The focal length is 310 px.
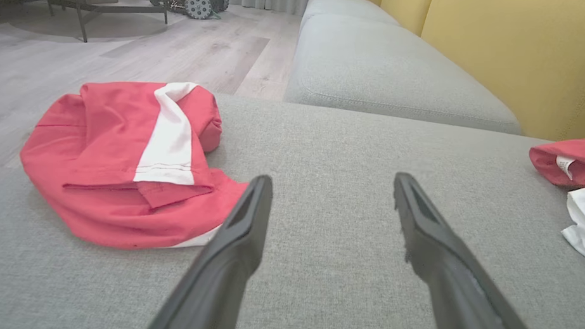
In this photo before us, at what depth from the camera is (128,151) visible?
0.888 ft

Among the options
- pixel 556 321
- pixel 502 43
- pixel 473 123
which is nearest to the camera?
pixel 556 321

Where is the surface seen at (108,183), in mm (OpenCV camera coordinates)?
(-140, 14, 252)

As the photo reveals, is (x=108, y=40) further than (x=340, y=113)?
Yes

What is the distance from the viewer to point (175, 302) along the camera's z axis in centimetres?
6.6

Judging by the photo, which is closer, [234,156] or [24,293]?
[24,293]

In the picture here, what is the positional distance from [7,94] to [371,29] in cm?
138.2

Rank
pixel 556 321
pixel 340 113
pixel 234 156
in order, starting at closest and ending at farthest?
pixel 556 321 < pixel 234 156 < pixel 340 113

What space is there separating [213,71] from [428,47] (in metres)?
1.04

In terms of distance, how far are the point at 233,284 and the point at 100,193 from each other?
0.728 feet

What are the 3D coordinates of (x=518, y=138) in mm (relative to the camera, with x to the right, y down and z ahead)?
(379, -43, 473)

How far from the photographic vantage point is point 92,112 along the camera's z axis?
0.28 meters

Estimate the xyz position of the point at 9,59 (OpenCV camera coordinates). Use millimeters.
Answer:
(-1252, -467, 1455)

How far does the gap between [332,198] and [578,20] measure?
0.75 m

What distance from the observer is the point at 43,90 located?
4.078 ft

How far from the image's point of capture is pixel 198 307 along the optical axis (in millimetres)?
65

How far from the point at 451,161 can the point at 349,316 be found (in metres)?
0.25

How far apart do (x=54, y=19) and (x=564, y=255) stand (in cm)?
271.1

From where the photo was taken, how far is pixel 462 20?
1.09 m

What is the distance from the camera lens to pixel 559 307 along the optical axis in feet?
0.71

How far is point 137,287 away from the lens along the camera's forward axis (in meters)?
0.22

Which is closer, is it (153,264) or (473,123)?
(153,264)

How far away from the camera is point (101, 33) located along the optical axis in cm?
193.1
